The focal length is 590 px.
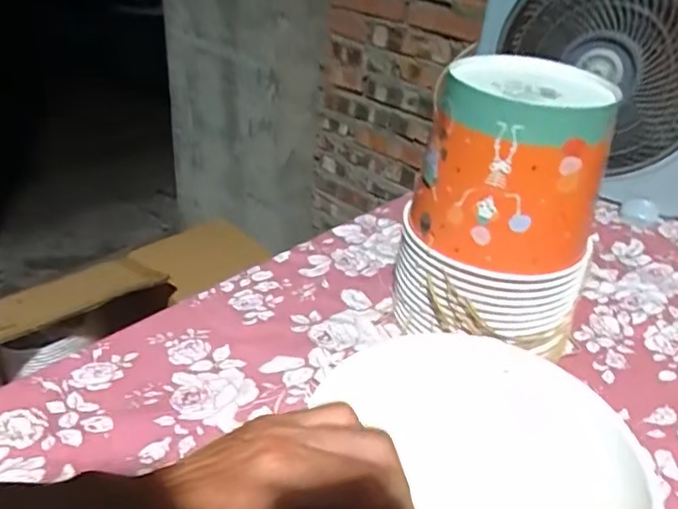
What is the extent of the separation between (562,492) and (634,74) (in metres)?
0.555

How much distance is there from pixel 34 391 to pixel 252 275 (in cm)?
22.2

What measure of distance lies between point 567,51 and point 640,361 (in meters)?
0.380

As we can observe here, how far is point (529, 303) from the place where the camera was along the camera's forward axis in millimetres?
483

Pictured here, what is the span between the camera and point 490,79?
467mm

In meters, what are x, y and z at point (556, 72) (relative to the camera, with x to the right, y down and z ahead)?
(0.182, -0.153, 0.494)

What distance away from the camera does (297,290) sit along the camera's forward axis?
589mm

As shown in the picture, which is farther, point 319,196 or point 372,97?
point 319,196

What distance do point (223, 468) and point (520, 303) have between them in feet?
1.058

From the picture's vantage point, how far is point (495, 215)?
444 millimetres

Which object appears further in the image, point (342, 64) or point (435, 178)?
point (342, 64)

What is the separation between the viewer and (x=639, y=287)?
2.069ft

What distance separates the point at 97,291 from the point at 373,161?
27.11 inches

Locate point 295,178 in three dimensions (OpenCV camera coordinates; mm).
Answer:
(-116, -200, 1557)

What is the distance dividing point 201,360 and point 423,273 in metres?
0.202

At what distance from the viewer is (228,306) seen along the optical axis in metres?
0.560

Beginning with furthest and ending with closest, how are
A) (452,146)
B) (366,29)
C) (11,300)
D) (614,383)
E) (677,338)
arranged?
1. (366,29)
2. (11,300)
3. (677,338)
4. (614,383)
5. (452,146)

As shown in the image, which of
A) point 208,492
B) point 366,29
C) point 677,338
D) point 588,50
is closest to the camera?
point 208,492

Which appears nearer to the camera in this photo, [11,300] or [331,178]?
[11,300]

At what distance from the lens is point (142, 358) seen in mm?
499

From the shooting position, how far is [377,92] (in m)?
1.339

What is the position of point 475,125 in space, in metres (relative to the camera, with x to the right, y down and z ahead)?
(0.098, -0.093, 0.426)

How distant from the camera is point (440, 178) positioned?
1.498 feet
